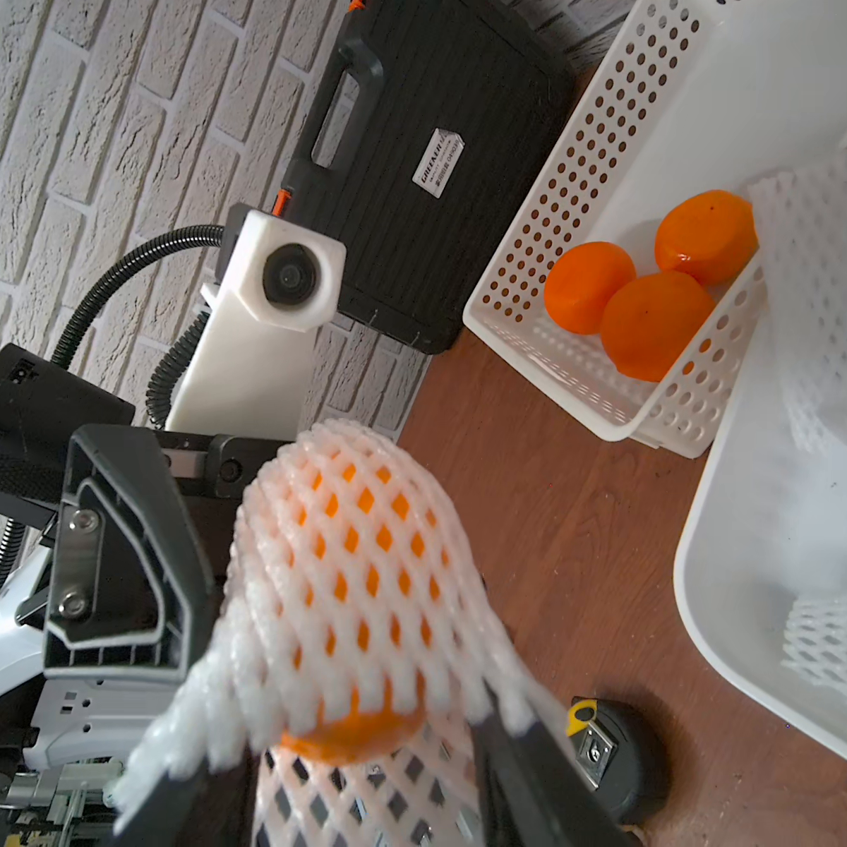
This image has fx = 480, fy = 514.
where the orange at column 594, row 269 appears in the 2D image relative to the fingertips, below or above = above
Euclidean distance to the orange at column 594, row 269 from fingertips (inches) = 15.0
